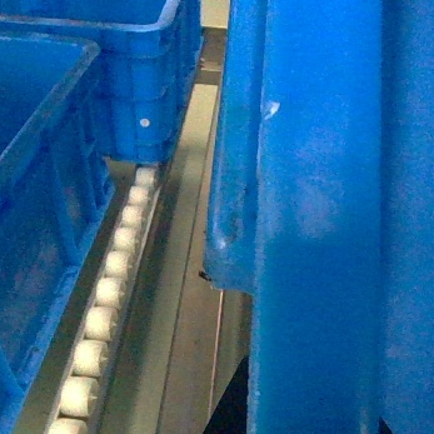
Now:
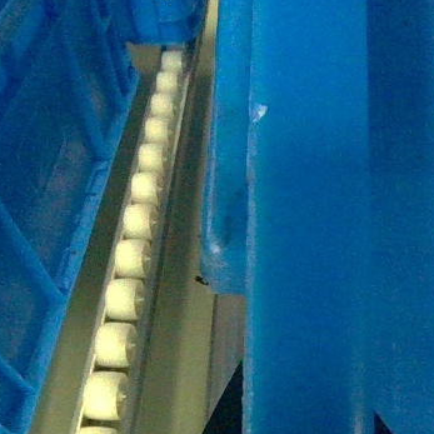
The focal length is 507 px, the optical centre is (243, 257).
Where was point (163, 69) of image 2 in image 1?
[136, 184]
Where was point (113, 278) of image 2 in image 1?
[70, 375]
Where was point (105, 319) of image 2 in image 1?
[58, 415]
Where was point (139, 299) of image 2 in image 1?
[93, 397]
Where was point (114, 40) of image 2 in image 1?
[95, 162]
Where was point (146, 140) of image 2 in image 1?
[115, 248]
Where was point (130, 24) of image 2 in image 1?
[112, 143]
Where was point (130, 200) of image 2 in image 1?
[94, 303]
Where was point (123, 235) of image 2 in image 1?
[84, 335]
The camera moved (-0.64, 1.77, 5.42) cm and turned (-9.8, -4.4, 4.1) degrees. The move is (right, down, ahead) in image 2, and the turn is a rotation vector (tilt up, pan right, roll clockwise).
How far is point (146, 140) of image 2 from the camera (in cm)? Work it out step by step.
Same point in image 1: (115, 248)
Lens distortion: small
Corrected for the turn = (115, 248) rotated by (9.8, 4.4, -4.1) degrees = (151, 169)
Shift in y = 169 − 140 = 29 px
Pixels from centre = 169 − 257 = -88 px
Depth = (focal length × move down − pixels from centre × move ahead) / shift = (507 × 1.77 − (-88) × 5.42) / 29 = (897.39 − (-476.96)) / 29 = 1374.35 / 29 = 47.4 cm
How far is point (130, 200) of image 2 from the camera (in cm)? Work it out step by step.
Same point in image 1: (94, 303)
Lens distortion: small
Corrected for the turn = (94, 303) rotated by (9.8, 4.4, -4.1) degrees = (136, 225)
Shift in y = 225 − 200 = 25 px
Pixels from centre = 225 − 257 = -32 px
Depth = (focal length × move down − pixels from centre × move ahead) / shift = (507 × 1.77 − (-32) × 5.42) / 25 = (897.39 − (-173.44)) / 25 = 1070.83 / 25 = 42.8 cm
